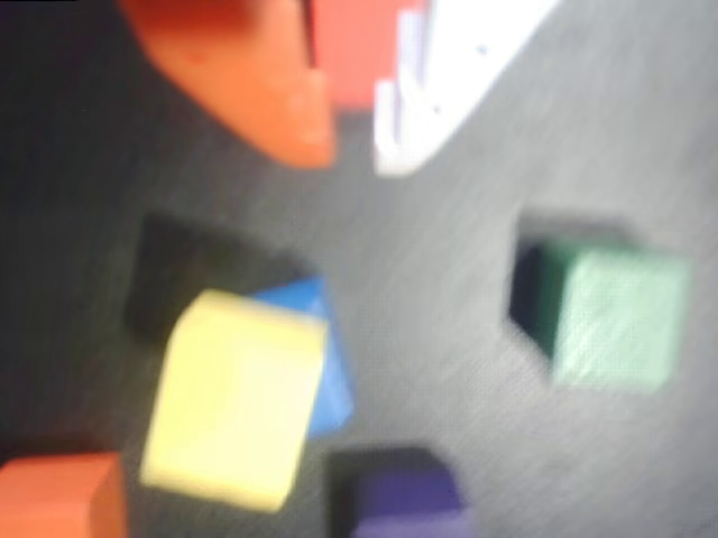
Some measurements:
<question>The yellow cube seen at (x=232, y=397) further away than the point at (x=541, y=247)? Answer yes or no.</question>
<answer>no</answer>
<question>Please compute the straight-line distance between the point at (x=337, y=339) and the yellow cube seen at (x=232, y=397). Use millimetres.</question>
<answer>Around 49 mm, point to point.</answer>
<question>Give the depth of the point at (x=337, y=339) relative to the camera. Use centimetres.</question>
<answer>Approximately 15.5 cm.</answer>
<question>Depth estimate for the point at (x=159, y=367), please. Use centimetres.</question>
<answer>15.7 cm from the camera.</answer>
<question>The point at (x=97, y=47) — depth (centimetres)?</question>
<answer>That's 14.3 cm.</answer>
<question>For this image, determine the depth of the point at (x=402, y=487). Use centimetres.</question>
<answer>I'd say 15.8 cm.</answer>
